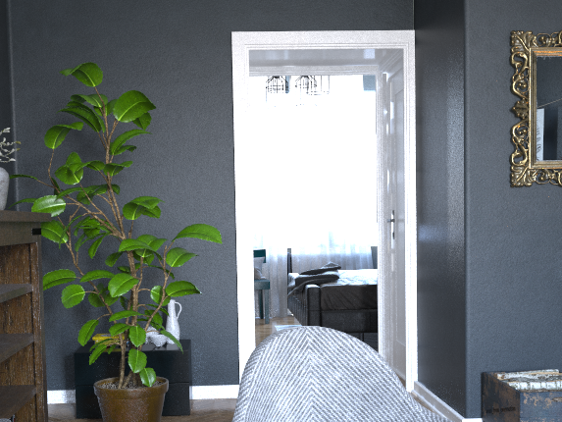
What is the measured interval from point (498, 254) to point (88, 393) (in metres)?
2.39

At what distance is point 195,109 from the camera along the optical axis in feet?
17.9

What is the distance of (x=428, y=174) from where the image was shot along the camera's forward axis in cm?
520

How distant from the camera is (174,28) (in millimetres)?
5470

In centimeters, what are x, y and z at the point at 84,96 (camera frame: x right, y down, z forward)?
(-100, -58, 449)

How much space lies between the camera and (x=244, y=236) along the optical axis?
545 cm

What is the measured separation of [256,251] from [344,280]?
249 cm

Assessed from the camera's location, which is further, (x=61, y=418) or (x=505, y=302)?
(x=61, y=418)

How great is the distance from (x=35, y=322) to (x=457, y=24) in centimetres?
258

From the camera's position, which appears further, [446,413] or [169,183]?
[169,183]

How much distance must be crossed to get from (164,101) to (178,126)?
17 centimetres

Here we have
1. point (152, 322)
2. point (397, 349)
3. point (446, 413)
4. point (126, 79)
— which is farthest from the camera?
point (397, 349)

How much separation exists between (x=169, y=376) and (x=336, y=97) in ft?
19.1

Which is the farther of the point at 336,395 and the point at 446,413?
the point at 446,413

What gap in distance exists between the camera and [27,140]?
5.40m

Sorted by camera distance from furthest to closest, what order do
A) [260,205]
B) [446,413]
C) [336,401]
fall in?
1. [260,205]
2. [446,413]
3. [336,401]

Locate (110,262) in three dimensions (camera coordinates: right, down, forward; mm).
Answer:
(-901, 272, 4572)

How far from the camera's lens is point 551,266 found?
4454mm

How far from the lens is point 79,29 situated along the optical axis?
214 inches

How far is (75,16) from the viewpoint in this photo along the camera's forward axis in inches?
214

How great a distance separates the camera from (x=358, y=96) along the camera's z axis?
33.3 ft

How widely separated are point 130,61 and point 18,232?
2.12 m

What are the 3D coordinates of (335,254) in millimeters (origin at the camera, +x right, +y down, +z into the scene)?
(635, 508, 10076)
